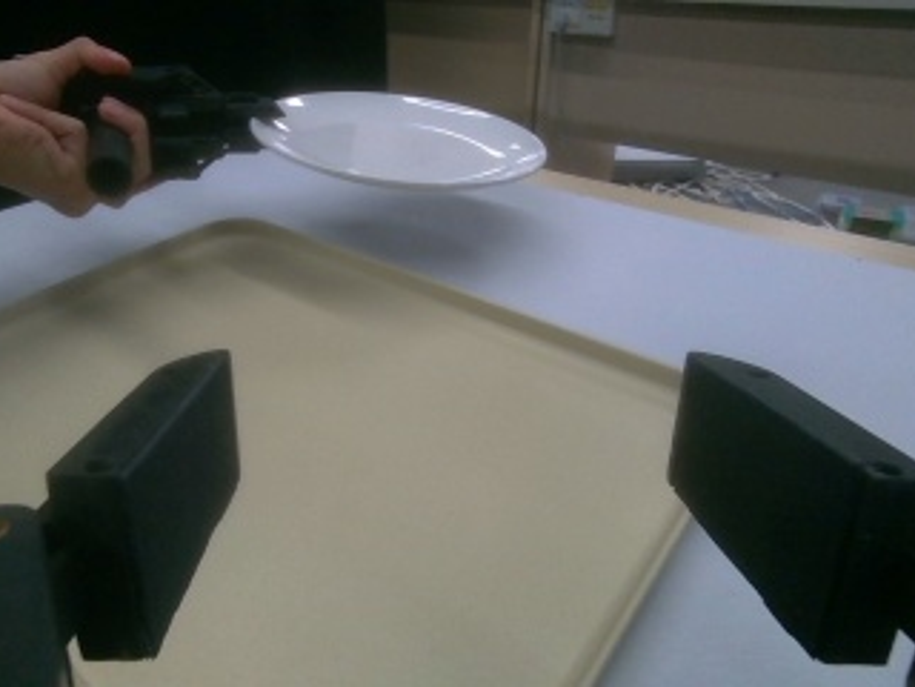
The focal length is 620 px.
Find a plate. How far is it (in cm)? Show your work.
Location: (381, 138)
Edge pixels: (252, 124), (545, 157)
Span in the image = √((545 - 252)² + (157 - 124)²) = 295 px
Real span ≈ 21.0 cm
Depth = focal length × real span / span in the image = 620 × 21.0 / 295 = 44.1 cm
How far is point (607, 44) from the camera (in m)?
1.567
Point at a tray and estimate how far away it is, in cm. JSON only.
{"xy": [444, 536], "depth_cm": 26.1}
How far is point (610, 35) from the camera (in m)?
1.554
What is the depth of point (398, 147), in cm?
47.5
